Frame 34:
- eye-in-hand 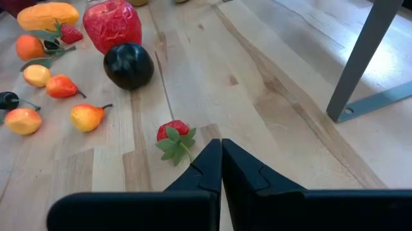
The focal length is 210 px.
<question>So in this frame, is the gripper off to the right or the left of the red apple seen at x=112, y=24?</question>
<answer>right</answer>
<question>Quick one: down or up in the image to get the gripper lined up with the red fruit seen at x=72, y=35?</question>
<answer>up</answer>
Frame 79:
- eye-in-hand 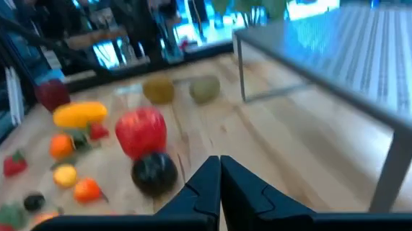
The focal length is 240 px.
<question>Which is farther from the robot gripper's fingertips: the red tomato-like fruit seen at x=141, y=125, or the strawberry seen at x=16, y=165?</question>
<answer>strawberry</answer>
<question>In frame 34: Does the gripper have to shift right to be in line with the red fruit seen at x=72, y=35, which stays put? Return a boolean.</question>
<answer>False</answer>
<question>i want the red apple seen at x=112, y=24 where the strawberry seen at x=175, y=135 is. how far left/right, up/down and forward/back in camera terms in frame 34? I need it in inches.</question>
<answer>right by 3.7, down by 5.3 and back by 3.4</answer>
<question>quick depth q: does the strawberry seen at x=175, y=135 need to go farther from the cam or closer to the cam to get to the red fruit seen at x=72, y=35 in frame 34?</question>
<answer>farther</answer>
